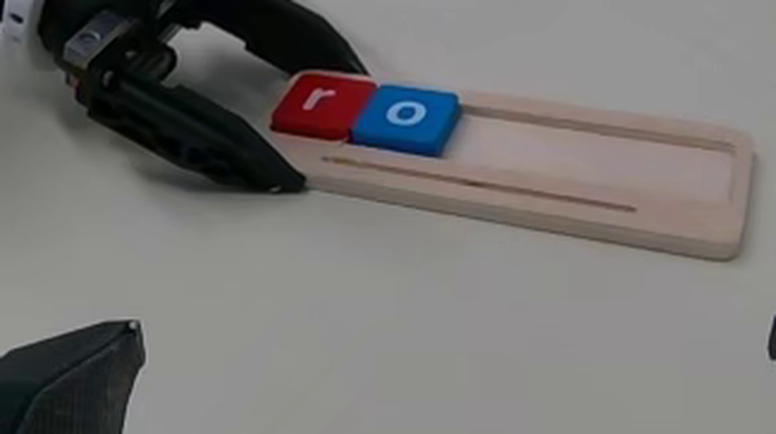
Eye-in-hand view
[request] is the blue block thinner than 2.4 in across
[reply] Yes
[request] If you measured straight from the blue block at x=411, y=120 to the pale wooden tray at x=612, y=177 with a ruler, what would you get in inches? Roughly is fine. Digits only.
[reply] 3
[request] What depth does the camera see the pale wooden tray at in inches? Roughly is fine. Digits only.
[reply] 12
